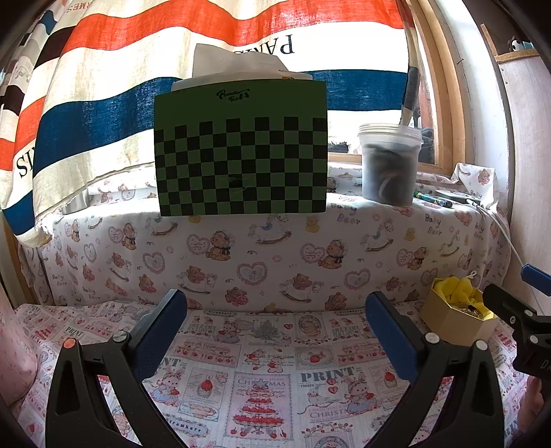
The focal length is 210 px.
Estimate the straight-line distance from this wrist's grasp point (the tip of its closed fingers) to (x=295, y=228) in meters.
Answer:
0.108

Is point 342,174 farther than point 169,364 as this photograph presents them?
Yes

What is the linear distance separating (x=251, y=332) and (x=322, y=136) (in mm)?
226

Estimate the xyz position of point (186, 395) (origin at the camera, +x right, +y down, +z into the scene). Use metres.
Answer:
(-0.079, 0.148, 0.135)

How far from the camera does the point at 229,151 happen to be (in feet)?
0.597

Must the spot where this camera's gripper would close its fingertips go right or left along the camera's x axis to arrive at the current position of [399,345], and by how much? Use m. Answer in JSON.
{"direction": "right", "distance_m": 0.047}

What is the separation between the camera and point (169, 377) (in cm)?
15.0

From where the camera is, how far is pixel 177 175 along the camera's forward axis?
18.9cm

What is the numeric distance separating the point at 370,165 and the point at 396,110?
10.4 centimetres

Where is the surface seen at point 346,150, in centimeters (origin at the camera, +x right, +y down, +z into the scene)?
(13.7, -15.1, 36.5)

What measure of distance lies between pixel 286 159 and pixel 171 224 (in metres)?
0.151

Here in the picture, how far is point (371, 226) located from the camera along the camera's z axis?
0.230 metres

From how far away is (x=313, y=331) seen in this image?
229 millimetres

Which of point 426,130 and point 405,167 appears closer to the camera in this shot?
point 405,167

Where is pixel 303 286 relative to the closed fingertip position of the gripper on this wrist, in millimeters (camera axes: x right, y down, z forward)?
(36, 36, 125)

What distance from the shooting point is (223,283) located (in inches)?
9.93

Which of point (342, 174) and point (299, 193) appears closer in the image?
point (299, 193)

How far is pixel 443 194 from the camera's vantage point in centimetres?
27.9

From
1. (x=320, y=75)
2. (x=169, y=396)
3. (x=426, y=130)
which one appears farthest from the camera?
(x=426, y=130)

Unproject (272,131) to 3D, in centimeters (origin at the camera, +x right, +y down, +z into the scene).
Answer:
(-0.2, -8.9, 17.6)

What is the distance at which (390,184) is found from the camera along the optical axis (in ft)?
0.770

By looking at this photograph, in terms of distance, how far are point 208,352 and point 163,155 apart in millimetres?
210

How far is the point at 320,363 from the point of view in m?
0.182

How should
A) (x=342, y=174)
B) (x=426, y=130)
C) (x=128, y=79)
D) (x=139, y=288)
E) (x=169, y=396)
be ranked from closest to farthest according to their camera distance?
(x=169, y=396) → (x=128, y=79) → (x=139, y=288) → (x=342, y=174) → (x=426, y=130)

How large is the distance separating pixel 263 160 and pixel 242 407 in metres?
0.222

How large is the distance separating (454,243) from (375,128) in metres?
0.202

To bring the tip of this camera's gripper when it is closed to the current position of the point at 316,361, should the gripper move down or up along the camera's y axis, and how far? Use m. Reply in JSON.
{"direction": "down", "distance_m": 0.100}
